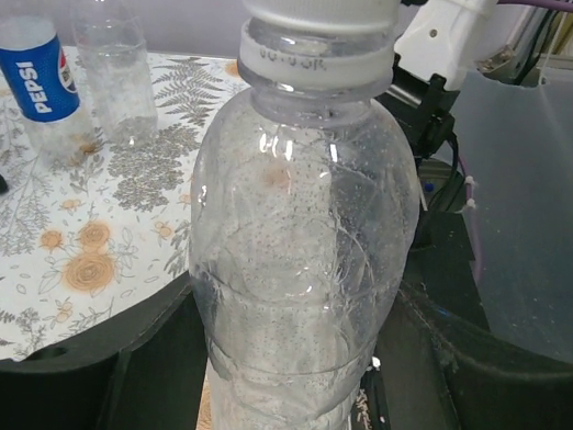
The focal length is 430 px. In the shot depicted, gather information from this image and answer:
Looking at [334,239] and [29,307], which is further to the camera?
[29,307]

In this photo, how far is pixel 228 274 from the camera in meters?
0.101

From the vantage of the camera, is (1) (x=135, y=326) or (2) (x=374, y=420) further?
(2) (x=374, y=420)

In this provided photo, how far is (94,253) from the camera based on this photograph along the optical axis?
16.21 inches

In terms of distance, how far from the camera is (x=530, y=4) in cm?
35.9

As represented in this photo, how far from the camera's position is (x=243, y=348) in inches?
4.35

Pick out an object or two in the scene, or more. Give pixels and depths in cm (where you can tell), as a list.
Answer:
- Pepsi-labelled bottle (33, 66): 38.3 cm
- clear bottle (298, 286)

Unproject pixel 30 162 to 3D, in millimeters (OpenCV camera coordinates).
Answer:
(-281, -57, 478)

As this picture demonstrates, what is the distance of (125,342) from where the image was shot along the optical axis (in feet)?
0.268

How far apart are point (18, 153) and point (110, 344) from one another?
49.3 centimetres

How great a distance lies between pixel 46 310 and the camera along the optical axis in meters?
0.372

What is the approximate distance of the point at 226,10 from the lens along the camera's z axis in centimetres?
64.1

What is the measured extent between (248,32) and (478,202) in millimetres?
483

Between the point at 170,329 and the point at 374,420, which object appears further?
the point at 374,420

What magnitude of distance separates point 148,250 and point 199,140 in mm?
165

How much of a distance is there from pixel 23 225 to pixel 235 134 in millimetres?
413

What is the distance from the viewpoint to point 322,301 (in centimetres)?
9.9

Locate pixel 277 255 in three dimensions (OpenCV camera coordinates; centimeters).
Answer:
(-0.2, 0.9, 9.5)
